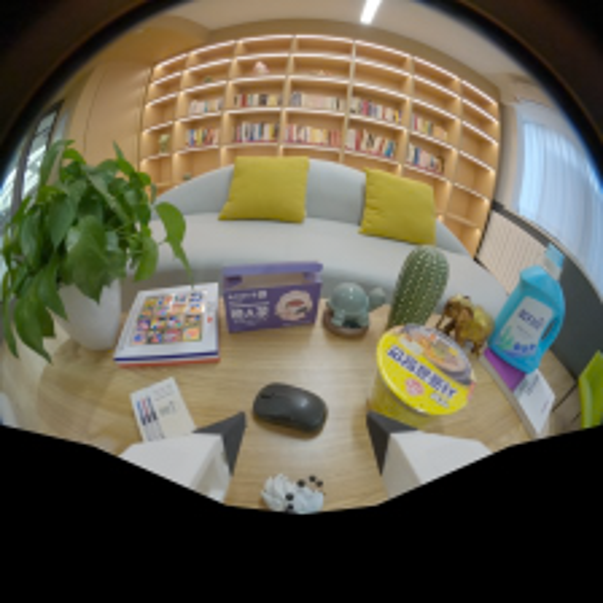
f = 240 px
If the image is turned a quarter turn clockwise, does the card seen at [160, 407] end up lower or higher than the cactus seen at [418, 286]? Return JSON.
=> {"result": "higher"}
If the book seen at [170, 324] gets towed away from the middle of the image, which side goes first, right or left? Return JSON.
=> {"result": "left"}
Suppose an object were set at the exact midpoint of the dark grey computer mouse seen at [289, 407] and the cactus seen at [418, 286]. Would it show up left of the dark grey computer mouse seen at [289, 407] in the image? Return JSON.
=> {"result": "no"}
